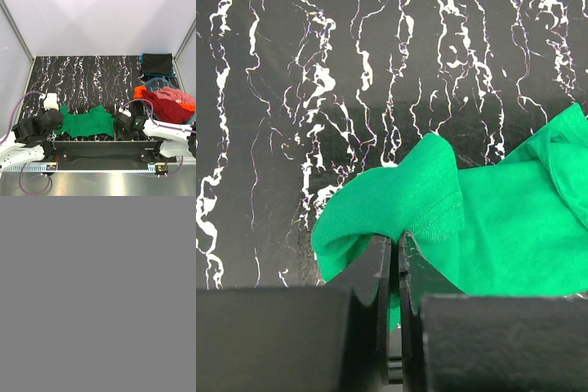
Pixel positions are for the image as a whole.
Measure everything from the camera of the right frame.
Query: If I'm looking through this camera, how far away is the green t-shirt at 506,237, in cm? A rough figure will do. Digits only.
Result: 32
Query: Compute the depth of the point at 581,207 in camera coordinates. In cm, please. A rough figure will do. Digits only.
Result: 32
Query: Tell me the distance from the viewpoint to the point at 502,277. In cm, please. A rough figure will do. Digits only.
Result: 31
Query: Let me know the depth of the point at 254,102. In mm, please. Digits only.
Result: 388
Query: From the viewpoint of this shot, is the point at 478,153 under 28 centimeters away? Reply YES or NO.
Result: NO
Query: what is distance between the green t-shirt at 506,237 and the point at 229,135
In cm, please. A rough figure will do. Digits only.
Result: 33
